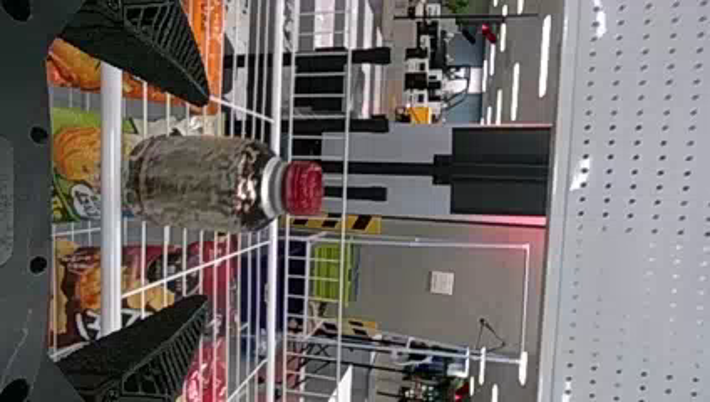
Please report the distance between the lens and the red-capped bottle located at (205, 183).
8.8 in.
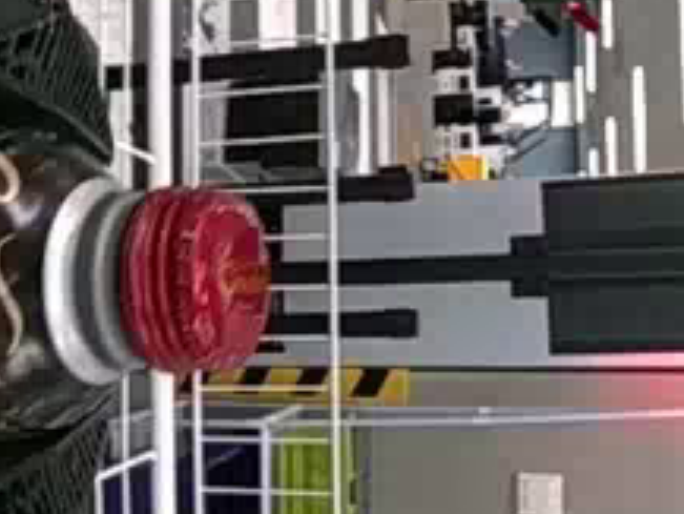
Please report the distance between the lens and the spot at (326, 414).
76.0 in.
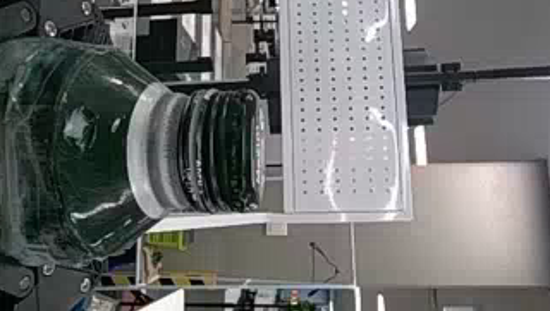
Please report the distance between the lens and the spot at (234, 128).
4.3 in.
